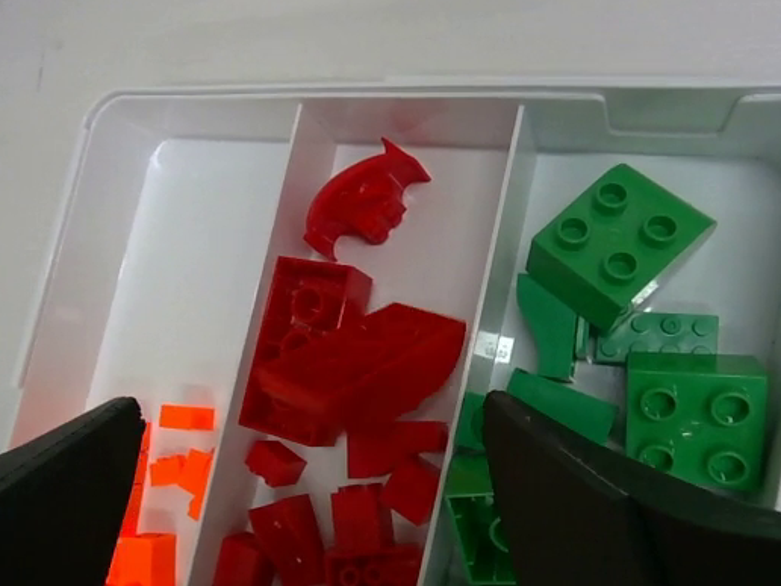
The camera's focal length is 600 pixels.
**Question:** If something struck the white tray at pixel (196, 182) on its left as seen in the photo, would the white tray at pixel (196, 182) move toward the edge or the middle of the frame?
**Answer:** The middle

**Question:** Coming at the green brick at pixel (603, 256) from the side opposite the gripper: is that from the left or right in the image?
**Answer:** Right

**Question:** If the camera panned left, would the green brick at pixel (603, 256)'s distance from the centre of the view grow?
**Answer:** Yes

